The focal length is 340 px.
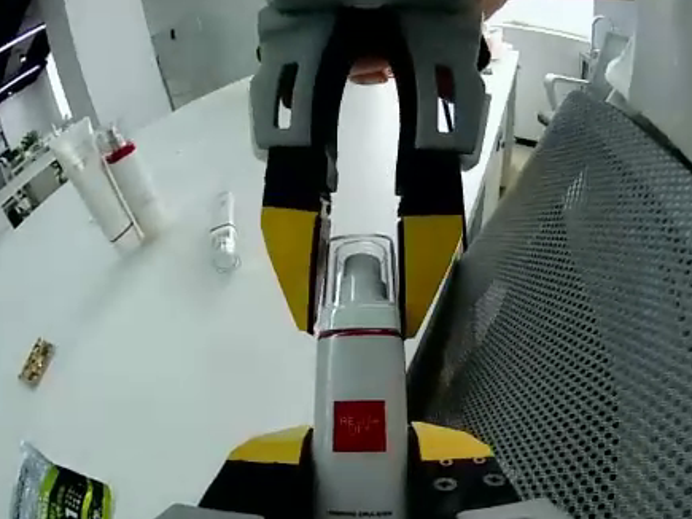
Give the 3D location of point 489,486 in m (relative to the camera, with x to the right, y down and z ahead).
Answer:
(0.033, 0.053, 0.060)

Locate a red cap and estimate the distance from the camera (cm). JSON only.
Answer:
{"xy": [120, 153], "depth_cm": 31.7}

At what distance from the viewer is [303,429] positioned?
97 millimetres

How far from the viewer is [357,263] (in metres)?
0.126

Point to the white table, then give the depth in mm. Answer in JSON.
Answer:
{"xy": [163, 365], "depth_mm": 240}

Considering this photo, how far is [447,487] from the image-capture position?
0.205 feet

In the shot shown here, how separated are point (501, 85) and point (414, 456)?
91.9 cm

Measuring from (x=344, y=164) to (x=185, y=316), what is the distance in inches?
11.23

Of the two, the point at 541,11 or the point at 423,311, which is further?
the point at 541,11

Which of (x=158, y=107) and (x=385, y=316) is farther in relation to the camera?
(x=158, y=107)

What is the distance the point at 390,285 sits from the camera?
0.123 metres

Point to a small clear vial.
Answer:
(221, 226)

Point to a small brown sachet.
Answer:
(34, 360)

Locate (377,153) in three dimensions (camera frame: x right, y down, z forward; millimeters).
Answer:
(45, -151, 461)

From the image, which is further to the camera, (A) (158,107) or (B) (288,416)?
(A) (158,107)

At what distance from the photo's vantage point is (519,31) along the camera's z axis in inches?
60.19

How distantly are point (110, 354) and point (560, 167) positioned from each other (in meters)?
0.396

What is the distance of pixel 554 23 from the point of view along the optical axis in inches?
56.40

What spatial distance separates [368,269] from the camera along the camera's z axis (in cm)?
12.5

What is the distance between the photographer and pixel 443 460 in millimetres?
74

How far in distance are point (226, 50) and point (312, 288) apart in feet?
10.593

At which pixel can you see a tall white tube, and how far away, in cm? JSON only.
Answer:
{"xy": [86, 180], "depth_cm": 29.3}
